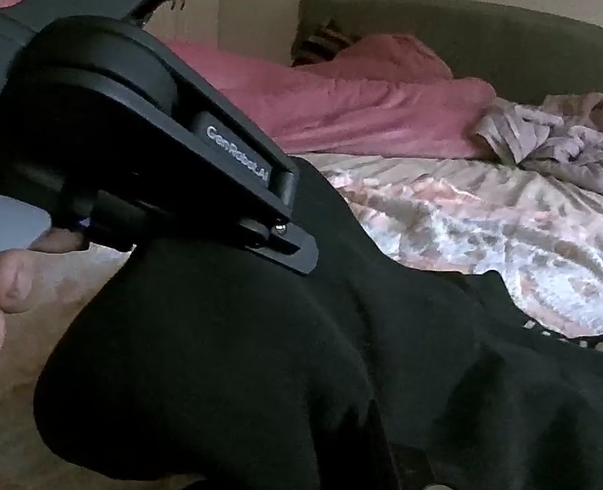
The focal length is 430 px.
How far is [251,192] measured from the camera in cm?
10.7

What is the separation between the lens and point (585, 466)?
123 millimetres

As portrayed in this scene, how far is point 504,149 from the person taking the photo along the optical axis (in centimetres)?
82.4

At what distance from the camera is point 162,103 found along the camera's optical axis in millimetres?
85

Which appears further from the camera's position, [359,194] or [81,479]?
[359,194]

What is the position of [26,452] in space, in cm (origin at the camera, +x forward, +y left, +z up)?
(14.6, 12.7, -8.7)

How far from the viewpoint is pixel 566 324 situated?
0.263 m

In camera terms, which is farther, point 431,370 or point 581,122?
point 581,122

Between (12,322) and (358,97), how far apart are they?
2.613ft

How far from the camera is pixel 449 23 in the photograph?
5.592 feet

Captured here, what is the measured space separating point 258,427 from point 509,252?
0.353 metres

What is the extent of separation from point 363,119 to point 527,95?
112.9 cm

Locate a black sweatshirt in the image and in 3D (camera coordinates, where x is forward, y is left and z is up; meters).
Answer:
(199, 377), at (0.092, 0.023, -0.029)

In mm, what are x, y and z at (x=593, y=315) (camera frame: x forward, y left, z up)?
(277, -231, -48)

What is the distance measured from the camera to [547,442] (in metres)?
0.138

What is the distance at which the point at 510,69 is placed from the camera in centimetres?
156.1

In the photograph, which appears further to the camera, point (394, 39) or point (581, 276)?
point (394, 39)

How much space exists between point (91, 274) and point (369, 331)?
236 mm
